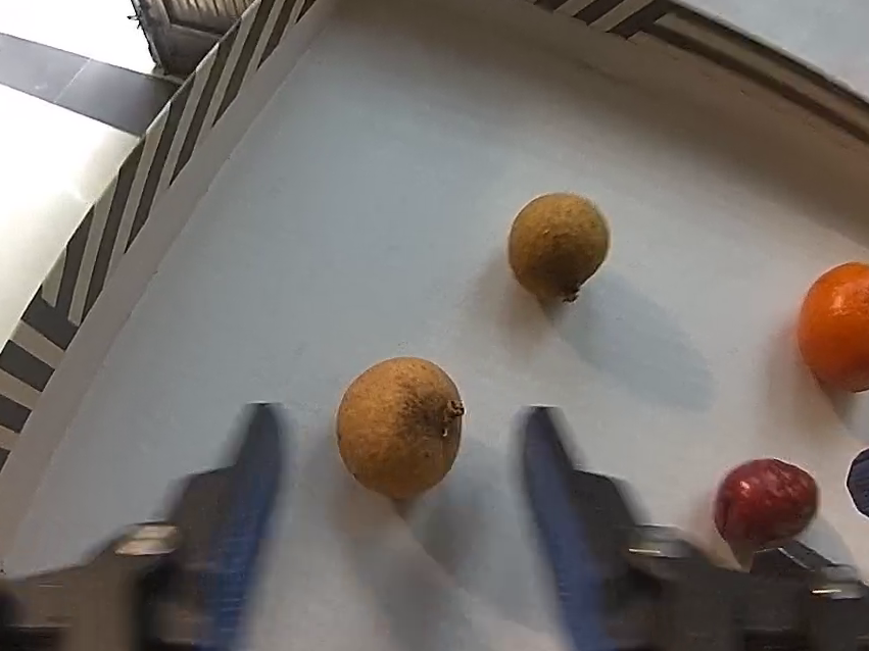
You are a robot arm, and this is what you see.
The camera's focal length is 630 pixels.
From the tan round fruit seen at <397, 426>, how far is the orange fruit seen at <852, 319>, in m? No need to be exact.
0.11
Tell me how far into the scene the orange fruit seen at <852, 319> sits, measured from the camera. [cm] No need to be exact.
13
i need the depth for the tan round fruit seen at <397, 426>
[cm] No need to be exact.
12
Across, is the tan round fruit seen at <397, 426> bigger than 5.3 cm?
No
